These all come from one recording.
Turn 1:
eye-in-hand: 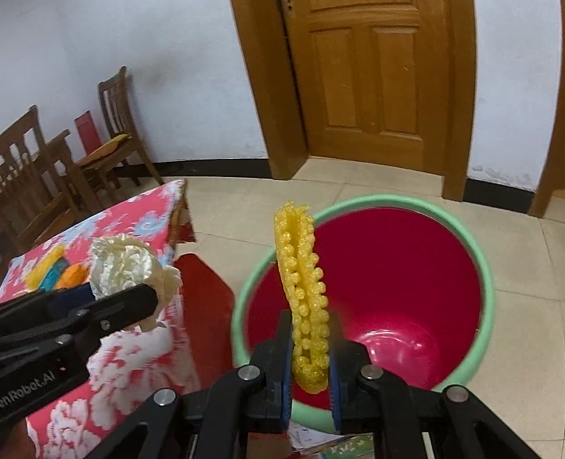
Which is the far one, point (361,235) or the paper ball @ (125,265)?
Of point (361,235) and the paper ball @ (125,265), the one sitting further away is point (361,235).
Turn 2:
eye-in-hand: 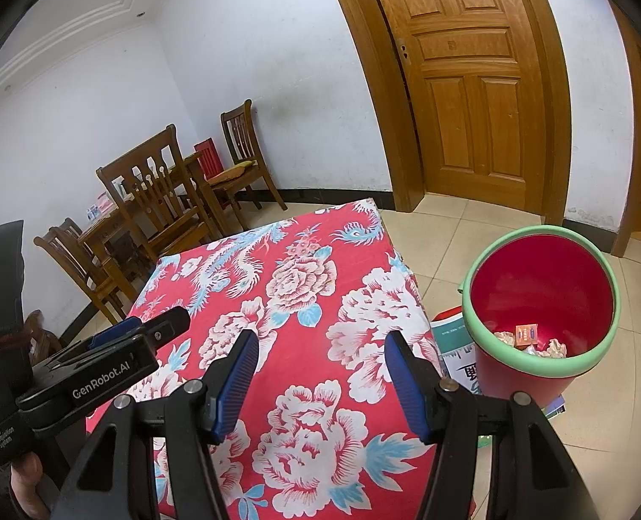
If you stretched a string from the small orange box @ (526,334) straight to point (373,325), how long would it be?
A string stretched from the small orange box @ (526,334) to point (373,325) would measure 36.1 centimeters.
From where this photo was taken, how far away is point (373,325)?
Point (373,325) has a depth from the camera of 27.8 centimeters.
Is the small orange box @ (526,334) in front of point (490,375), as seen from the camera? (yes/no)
no
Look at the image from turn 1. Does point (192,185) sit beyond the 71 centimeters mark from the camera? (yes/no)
yes
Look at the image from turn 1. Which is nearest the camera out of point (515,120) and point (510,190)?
Looking at point (515,120) and point (510,190), what sits nearer the lens is point (515,120).
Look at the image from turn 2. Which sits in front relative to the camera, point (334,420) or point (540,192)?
Of point (334,420) and point (540,192), nearest the camera position is point (334,420).
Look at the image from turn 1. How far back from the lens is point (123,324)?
The camera sees point (123,324) at a depth of 11.8 centimeters.
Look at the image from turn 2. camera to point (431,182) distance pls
The range from the camera to point (431,182) is 151.2 centimeters.
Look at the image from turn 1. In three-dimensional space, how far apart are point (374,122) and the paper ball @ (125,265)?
The 3D distance between point (374,122) and the paper ball @ (125,265) comes to 139.9 centimeters.
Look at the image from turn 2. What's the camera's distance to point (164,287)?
In camera coordinates, point (164,287) has a depth of 50.6 centimeters.
